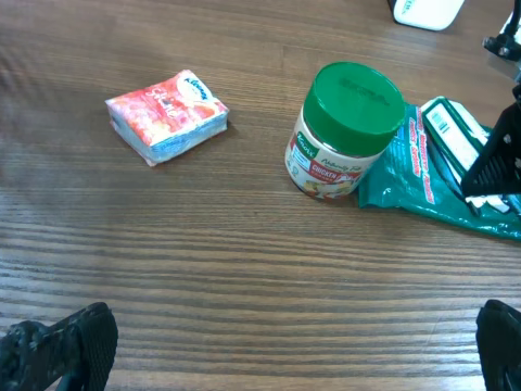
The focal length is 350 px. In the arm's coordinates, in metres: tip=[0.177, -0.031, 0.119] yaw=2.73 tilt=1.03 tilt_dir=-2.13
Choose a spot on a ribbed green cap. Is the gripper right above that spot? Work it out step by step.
Ribbed green cap: at (354, 102)
Going straight down, the gripper lands at: (238, 369)
Error right in the picture: about 0.050 m
Error up in the picture: about 0.150 m
Picture right, in the arm's axes = (cos(yaw), sin(yaw)) = (cos(2.73), sin(2.73)) = (-0.916, 0.400)
Picture up, in the arm's axes = (-sin(yaw), cos(yaw)) = (-0.400, -0.916)
Move = error right * picture right + error up * picture up = 0.050 * (-0.916, 0.400) + 0.150 * (-0.400, -0.916) = (-0.106, -0.117) m
Target = tip + move = (0.177, -0.031) + (-0.106, -0.117) = (0.071, -0.148) m
Distance to move = sqrt((-0.106)^2 + (-0.117)^2) = 0.158 m
Lined up (within 0.02 m)? 0.158 >= 0.02, so no
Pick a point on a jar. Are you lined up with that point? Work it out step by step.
Jar: at (348, 123)
Going straight down, the gripper lands at: (238, 369)
Error right in the picture: about 0.046 m
Error up in the picture: about 0.132 m
Picture right, in the arm's axes = (cos(yaw), sin(yaw)) = (cos(2.73), sin(2.73)) = (-0.916, 0.400)
Picture up, in the arm's axes = (-sin(yaw), cos(yaw)) = (-0.400, -0.916)
Move = error right * picture right + error up * picture up = 0.046 * (-0.916, 0.400) + 0.132 * (-0.400, -0.916) = (-0.095, -0.103) m
Target = tip + move = (0.177, -0.031) + (-0.095, -0.103) = (0.082, -0.134) m
Distance to move = sqrt((-0.095)^2 + (-0.103)^2) = 0.140 m
Lined up (within 0.02 m)? 0.140 >= 0.02, so no
